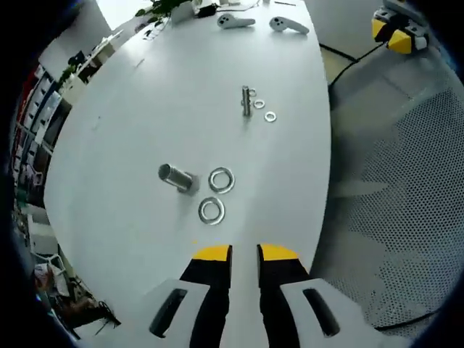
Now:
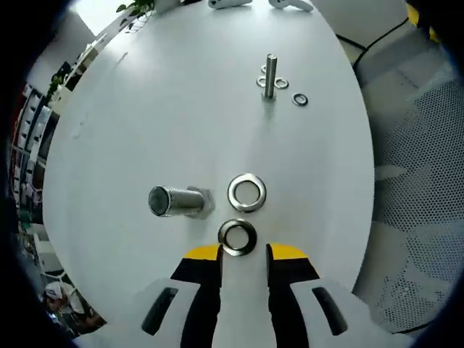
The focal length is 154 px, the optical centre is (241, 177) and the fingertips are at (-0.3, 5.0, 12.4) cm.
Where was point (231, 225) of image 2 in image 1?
[208, 202]
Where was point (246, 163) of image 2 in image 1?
[224, 161]
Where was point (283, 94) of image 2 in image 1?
[259, 113]
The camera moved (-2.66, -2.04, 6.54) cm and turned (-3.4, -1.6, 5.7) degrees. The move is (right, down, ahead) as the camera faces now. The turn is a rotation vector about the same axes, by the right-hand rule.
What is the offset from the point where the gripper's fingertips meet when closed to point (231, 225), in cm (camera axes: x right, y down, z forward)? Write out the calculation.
In image 1: (208, 202)
Lens distortion: small
With the camera's turn undone = (208, 202) rotated by (3.4, 1.6, -5.7) degrees = (215, 195)
Disparity in y = 195 - 225 = -30 px
Pixels from centre = 195 - 177 = 18 px
Depth = (focal length · move down - pixels from centre · move ahead) / disparity = (154 · (-2.04) - 18 · 6.54) / (-30) = (-314.16 - 117.72) / (-30) = -431.88 / (-30) = 14.4 cm
Right of the camera ≈ -1.0 cm
Down from the camera ≈ 4.7 cm
Offset = (right, down, depth) - fingertips = (-1.0, 4.7, 14.4) - (-0.3, 5.0, 12.4) = (-0.7, -0.3, 2.0) cm
Is that point where the fingertips would close? no
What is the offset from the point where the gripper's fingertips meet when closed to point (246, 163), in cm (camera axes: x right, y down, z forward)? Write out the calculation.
In image 1: (224, 161)
Lens distortion: small
With the camera's turn undone = (224, 161) rotated by (3.4, 1.6, -5.7) degrees = (226, 153)
Disparity in x = 226 - 246 = -20 px
Pixels from centre = 226 - 241 = -15 px
Depth = (focal length · move right - pixels from centre · move ahead) / disparity = (154 · (-2.66) - (-15) · 6.54) / (-20) = (-409.64 - (-98.1)) / (-20) = -311.54 / (-20) = 15.6 cm
Right of the camera = (x - centre x) · depth / focal length = (246 - 241) · 15.6 / 154 = 0.5 cm
Down from the camera = (y - centre y) · depth / focal length = (163 - 177) · 15.6 / 154 = -1.4 cm
Offset = (right, down, depth) - fingertips = (0.5, -1.4, 15.6) - (-0.3, 5.0, 12.4) = (0.8, -6.4, 3.2) cm
Is that point where the fingertips would close? no
